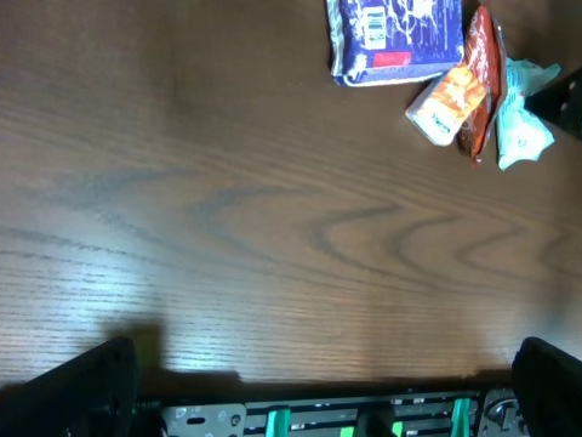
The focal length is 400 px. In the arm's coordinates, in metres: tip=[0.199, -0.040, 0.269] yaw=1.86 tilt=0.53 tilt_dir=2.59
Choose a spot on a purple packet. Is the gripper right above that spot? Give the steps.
Purple packet: at (398, 40)
Where the gripper would land: (196, 223)
Offset right in the image: about 0.170 m
Offset up in the image: about 0.162 m
Image right, in the arm's axes = (cos(yaw), sin(yaw)) = (cos(1.86), sin(1.86)) = (-0.285, 0.958)
Image up, in the arm's axes = (-sin(yaw), cos(yaw)) = (-0.958, -0.285)
Move = offset right * image right + offset up * image up = 0.170 * (-0.285, 0.958) + 0.162 * (-0.958, -0.285) = (-0.204, 0.117) m
Goal = tip + move = (0.199, -0.040) + (-0.204, 0.117) = (-0.005, 0.077) m
Length of the move = sqrt((-0.204)^2 + 0.117^2) = 0.235 m
Lined up (within 0.02 m)? 0.235 >= 0.02, so no
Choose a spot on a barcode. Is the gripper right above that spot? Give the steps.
Barcode: at (374, 43)
Where the gripper would land: (196, 223)
Offset right in the image: about 0.146 m
Offset up in the image: about 0.157 m
Image right, in the arm's axes = (cos(yaw), sin(yaw)) = (cos(1.86), sin(1.86)) = (-0.285, 0.958)
Image up, in the arm's axes = (-sin(yaw), cos(yaw)) = (-0.958, -0.285)
Move = offset right * image right + offset up * image up = 0.146 * (-0.285, 0.958) + 0.157 * (-0.958, -0.285) = (-0.192, 0.095) m
Goal = tip + move = (0.199, -0.040) + (-0.192, 0.095) = (0.007, 0.055) m
Length of the move = sqrt((-0.192)^2 + 0.095^2) = 0.214 m
Lined up (within 0.02 m)? 0.214 >= 0.02, so no
